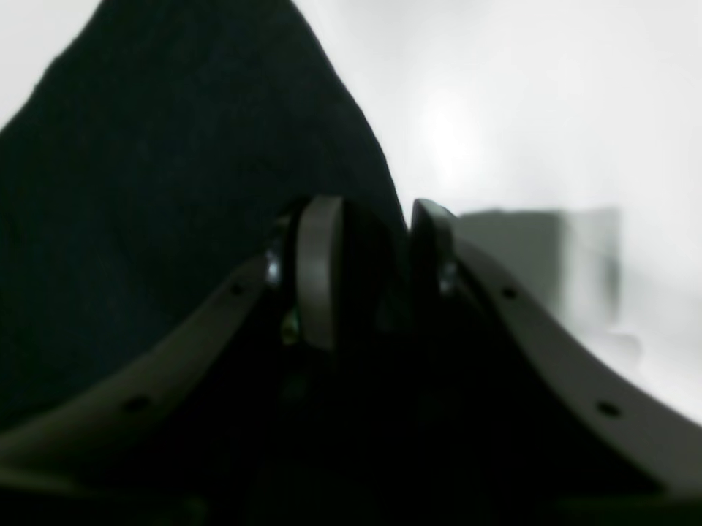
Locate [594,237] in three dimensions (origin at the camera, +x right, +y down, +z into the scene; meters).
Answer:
(0.064, -0.007, 0.102)

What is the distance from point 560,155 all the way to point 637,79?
0.024 meters

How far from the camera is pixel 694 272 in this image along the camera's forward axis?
9.6 cm

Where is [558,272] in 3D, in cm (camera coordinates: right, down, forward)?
(5.7, 0.2, 10.7)

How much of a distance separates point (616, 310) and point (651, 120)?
0.160 feet

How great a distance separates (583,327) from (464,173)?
5.3 cm

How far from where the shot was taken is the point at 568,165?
101mm

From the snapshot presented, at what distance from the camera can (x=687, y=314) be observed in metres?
0.097

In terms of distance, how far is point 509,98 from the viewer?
104mm

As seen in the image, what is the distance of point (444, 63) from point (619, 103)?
0.148 feet

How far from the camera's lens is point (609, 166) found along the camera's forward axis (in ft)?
0.323

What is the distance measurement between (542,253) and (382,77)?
66mm

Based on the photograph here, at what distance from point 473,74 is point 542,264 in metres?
0.055

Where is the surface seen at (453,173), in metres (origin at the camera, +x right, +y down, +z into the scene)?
(0.029, -0.025, 0.110)

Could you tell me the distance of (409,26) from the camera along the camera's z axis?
0.108 meters

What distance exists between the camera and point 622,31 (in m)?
0.094

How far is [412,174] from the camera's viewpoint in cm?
11.2

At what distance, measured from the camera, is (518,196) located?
106mm
